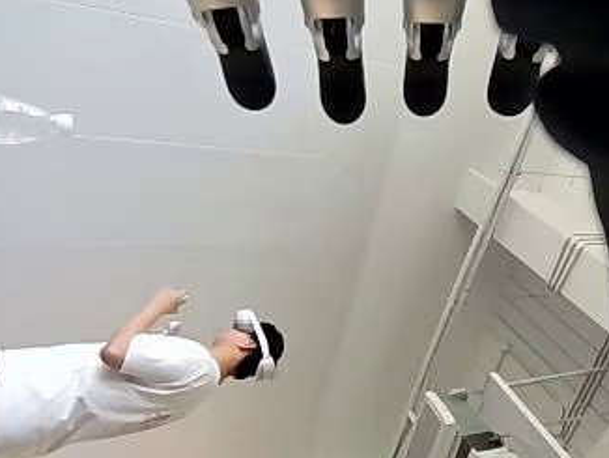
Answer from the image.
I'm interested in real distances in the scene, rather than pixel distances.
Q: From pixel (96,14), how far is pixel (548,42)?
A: 2.27 m
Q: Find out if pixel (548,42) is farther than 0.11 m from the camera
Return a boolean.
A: False
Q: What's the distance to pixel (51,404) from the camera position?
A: 1.81 m
